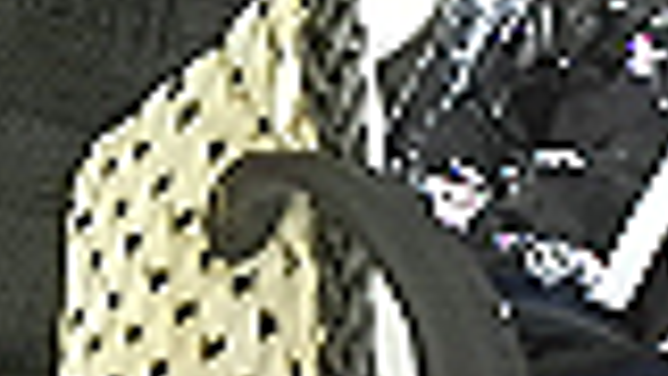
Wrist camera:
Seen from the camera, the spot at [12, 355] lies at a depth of 52.5 cm.
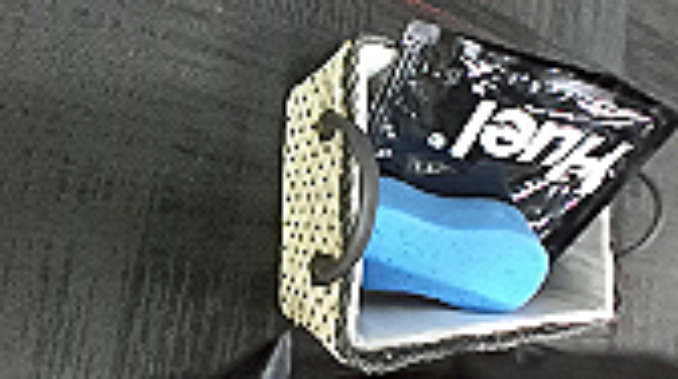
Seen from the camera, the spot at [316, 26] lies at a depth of 48.6 cm.
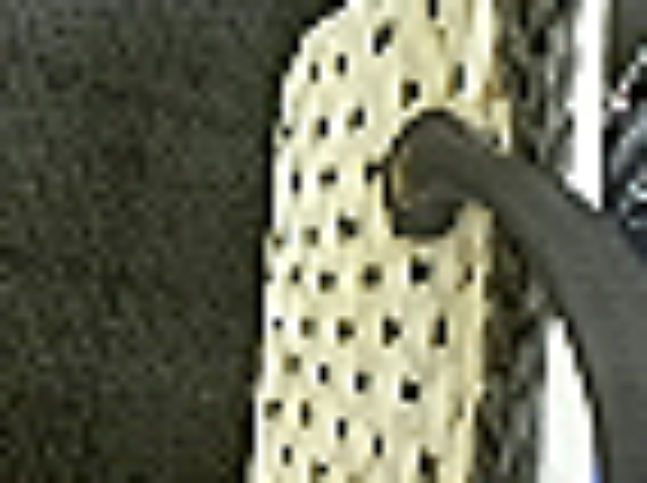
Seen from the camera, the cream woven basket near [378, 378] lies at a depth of 20.8 cm.
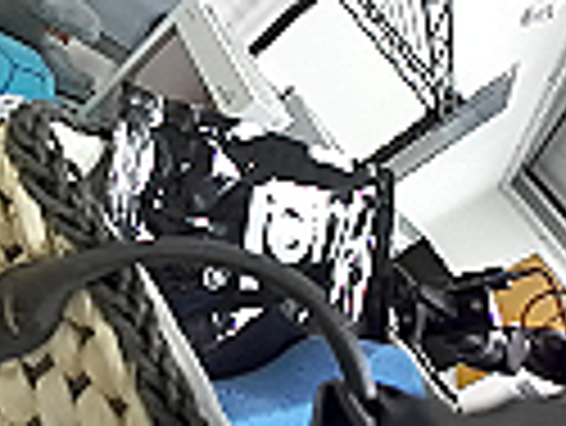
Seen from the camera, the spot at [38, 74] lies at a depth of 41.7 cm.
